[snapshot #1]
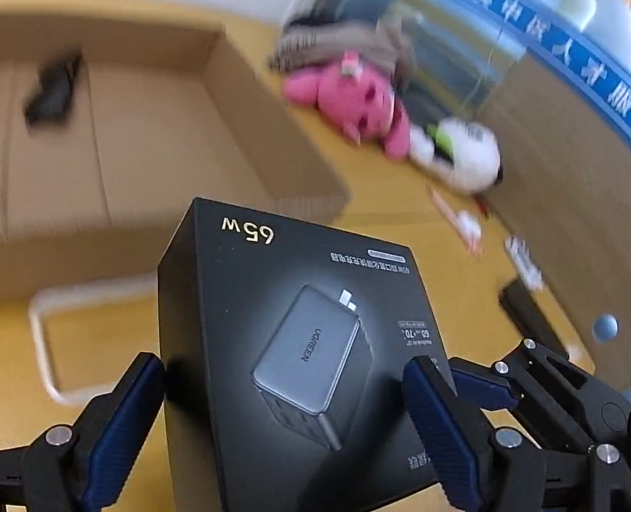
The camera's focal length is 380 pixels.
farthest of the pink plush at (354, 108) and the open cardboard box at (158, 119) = the pink plush
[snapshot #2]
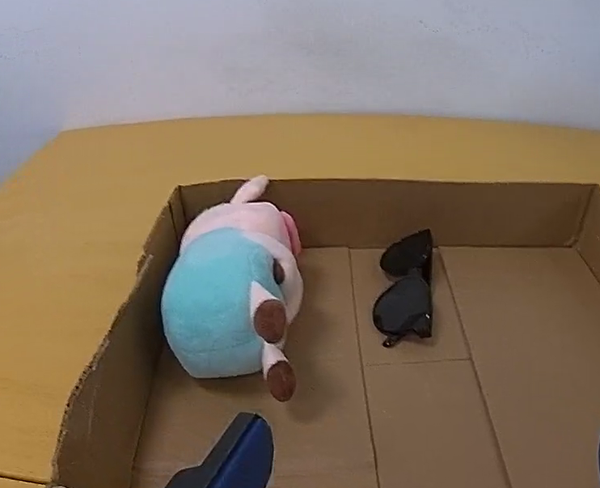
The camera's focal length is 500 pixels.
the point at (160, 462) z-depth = 31 cm
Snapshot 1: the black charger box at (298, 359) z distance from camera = 10 cm
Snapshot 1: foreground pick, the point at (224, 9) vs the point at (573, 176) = the point at (573, 176)
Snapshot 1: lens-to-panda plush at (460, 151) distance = 63 cm
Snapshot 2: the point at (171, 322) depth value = 33 cm
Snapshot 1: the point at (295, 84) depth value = 58 cm
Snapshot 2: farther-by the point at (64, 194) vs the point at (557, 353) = 33 cm
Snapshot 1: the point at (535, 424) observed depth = 14 cm
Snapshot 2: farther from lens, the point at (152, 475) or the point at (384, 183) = the point at (384, 183)
